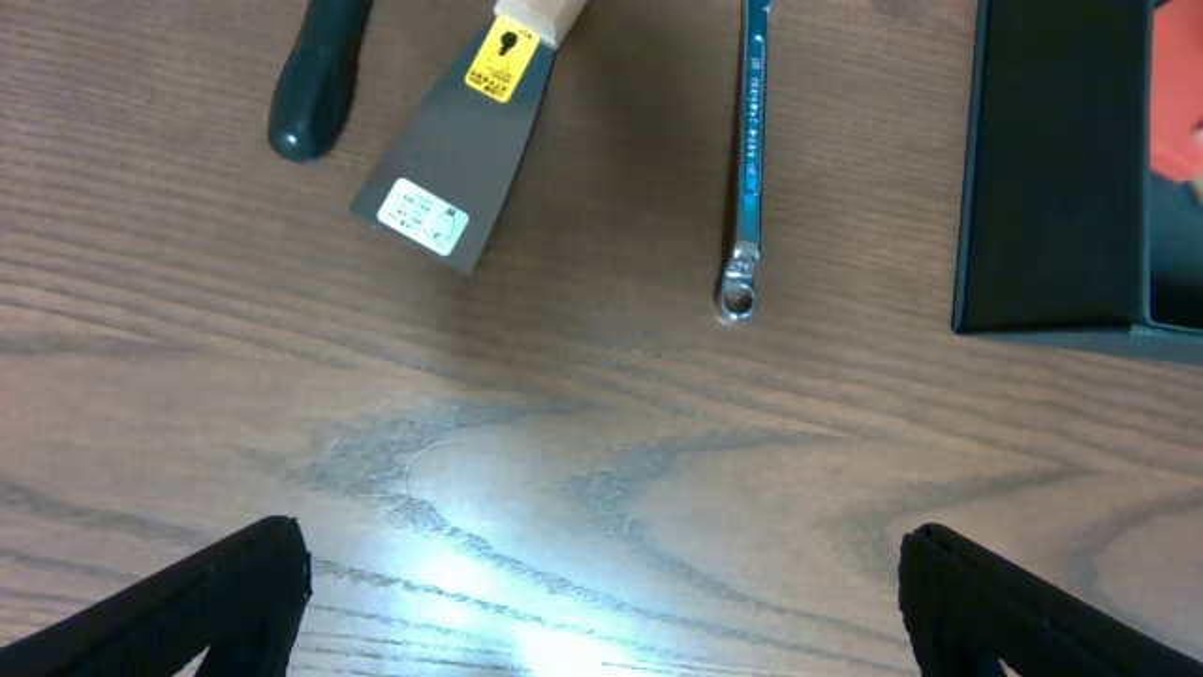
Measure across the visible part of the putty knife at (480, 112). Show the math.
Actual size ≈ 4.0 cm
Edge pixels: (433, 88), (528, 138)
Size in pixels = √((528 − 433)² + (138 − 88)²) = 107 px
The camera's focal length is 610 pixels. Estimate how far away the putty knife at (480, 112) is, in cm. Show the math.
Depth = focal length × actual size / size in pixels = 610 × 4.0 / 107 = 22.8 cm
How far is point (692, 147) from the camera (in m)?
0.246
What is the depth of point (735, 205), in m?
0.237
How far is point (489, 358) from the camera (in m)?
0.235
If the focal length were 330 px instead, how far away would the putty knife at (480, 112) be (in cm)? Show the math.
Depth = focal length × actual size / size in pixels = 330 × 4.0 / 107 = 12.3 cm
